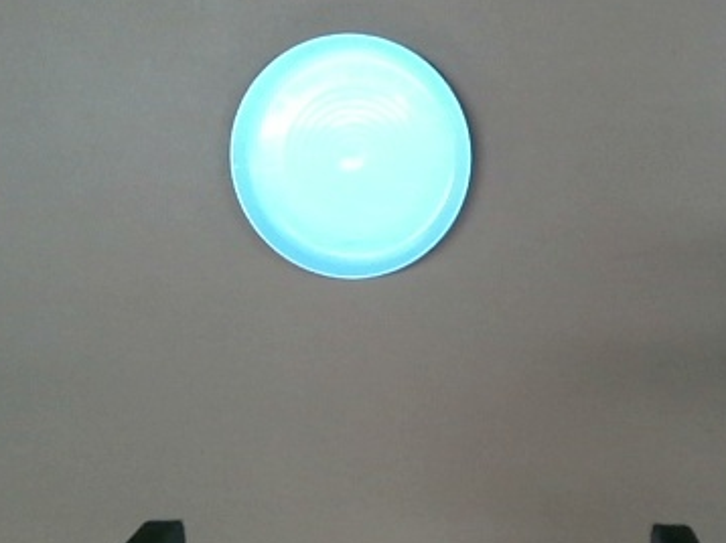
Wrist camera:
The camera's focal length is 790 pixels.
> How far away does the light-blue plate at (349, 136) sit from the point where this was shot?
60.2 centimeters
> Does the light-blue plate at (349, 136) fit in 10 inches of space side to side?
Yes
